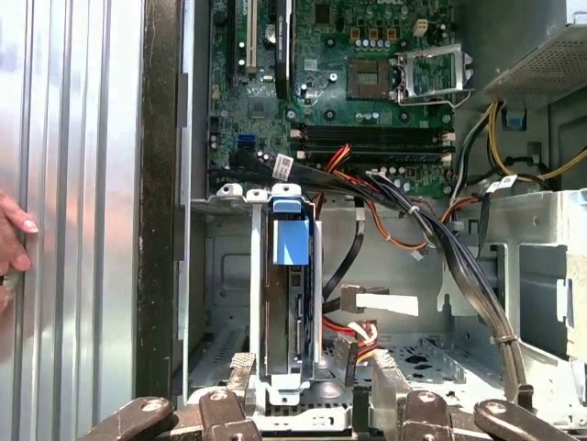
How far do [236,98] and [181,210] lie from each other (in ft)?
0.636

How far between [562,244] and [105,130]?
1.335ft

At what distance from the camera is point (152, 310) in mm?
198

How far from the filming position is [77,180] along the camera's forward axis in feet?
1.223

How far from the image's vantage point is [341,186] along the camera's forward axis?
0.296 meters

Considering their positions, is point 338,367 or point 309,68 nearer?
point 338,367

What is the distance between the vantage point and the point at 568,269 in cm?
21.2

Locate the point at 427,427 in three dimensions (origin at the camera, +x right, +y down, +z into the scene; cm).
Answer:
(3.5, 5.2, 9.2)

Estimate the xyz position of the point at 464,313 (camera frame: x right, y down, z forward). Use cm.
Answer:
(15.2, 7.8, 31.8)

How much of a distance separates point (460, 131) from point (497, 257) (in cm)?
14.7

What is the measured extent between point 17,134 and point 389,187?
378 mm

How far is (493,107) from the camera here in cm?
35.4

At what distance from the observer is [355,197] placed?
318mm

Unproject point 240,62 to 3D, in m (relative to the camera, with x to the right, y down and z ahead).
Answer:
(-0.050, -0.157, 0.354)

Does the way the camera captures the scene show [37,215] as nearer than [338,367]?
No

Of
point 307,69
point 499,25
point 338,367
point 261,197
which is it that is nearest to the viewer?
point 338,367

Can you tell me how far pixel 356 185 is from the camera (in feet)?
0.974

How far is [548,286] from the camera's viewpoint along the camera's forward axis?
9.27 inches

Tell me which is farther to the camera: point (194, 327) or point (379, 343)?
point (379, 343)

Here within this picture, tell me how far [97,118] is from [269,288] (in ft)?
0.934

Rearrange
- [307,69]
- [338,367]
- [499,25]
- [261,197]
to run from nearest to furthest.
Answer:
[338,367], [261,197], [499,25], [307,69]

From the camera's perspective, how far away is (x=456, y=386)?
26.5 cm

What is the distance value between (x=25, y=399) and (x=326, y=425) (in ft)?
1.109
